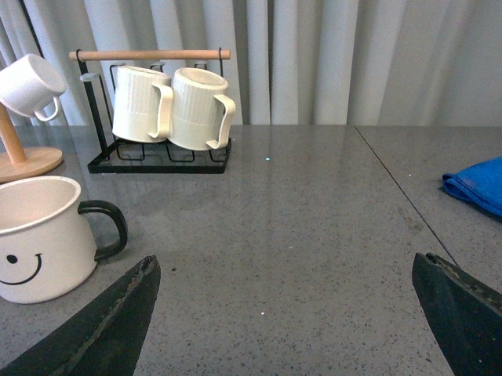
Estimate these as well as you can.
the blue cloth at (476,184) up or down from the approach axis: down
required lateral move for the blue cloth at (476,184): right
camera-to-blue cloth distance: 42.0cm
